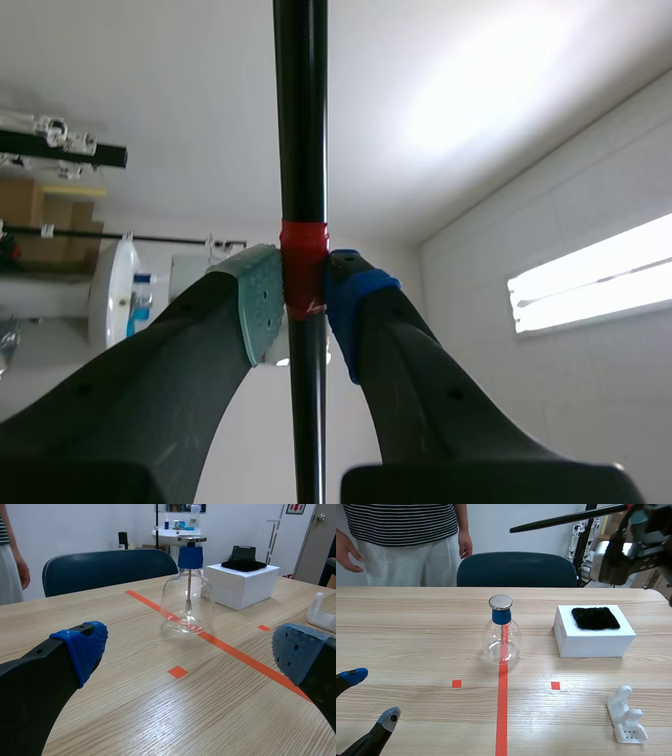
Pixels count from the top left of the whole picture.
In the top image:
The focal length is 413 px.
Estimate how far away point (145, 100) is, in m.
1.42
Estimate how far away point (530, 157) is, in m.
1.93
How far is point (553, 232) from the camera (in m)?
1.84
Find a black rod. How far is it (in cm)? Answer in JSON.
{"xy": [299, 126], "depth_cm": 10.6}
